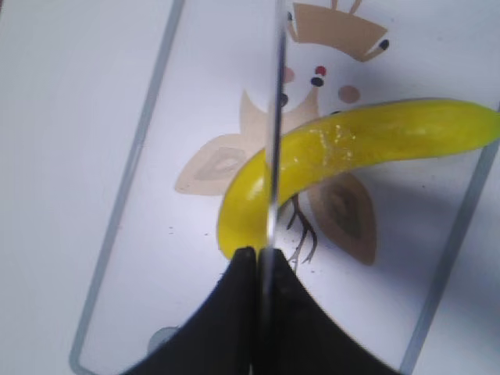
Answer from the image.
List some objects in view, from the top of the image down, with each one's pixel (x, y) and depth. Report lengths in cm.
1. yellow banana: [319, 149]; 22.4 cm
2. white tray: [417, 291]; 24.8 cm

